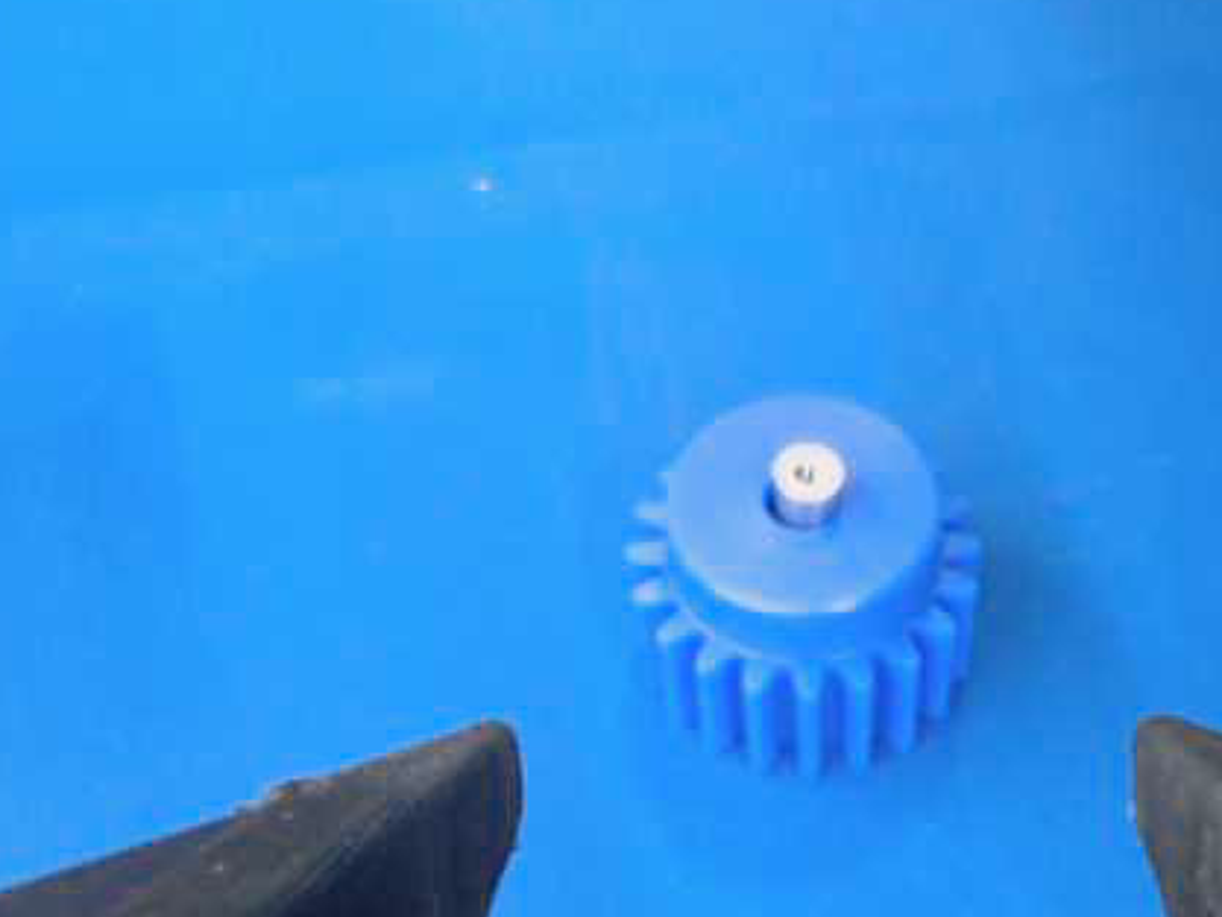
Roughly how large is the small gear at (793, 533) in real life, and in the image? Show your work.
True size ≈ 6.8 cm
Edges: (750, 405), (869, 760)
Size in pixels = √((869 − 750)² + (760 − 405)²) = 374 px
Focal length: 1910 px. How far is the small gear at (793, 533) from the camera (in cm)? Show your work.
Distance from the camera = focal length × true size ÷ size in pixels = 1910 × 6.8 ÷ 374 = 34.7 cm
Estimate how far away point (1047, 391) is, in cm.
40.6
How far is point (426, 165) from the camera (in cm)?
44.3
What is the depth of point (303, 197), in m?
0.437
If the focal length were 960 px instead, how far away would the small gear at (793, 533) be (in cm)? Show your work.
Distance from the camera = focal length × true size ÷ size in pixels = 960 × 6.8 ÷ 374 = 17.5 cm
